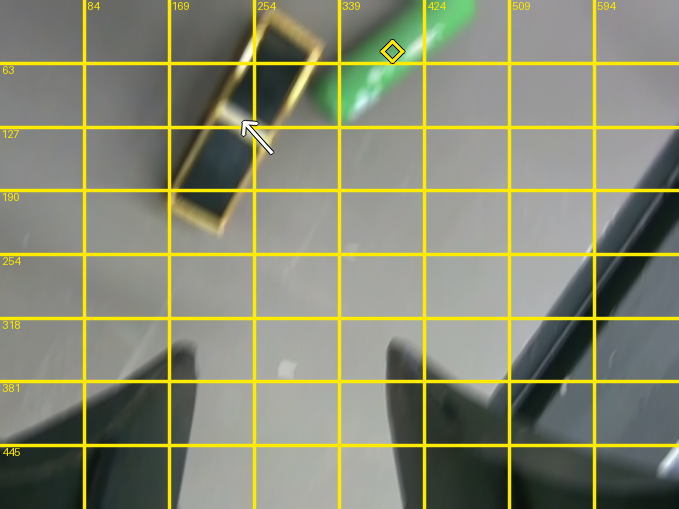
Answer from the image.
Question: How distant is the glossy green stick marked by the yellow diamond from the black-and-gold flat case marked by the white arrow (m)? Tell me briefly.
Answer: Close to 0.063 meters.

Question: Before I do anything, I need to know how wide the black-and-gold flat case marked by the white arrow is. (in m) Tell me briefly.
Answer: That'd be about 0.024 meters.

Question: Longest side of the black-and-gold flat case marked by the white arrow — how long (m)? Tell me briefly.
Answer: Around 0.075 meters long.

